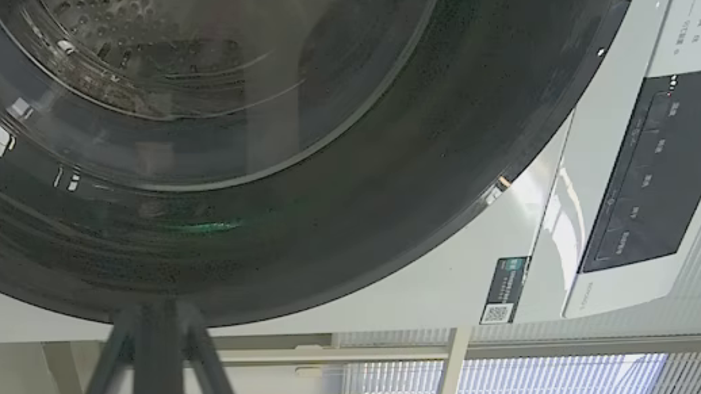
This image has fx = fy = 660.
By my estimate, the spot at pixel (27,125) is 0.43 meters from the camera.
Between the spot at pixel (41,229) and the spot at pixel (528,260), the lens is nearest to the spot at pixel (41,229).
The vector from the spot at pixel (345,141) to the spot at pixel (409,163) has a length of 0.05 meters.
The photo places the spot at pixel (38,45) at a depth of 0.43 meters.
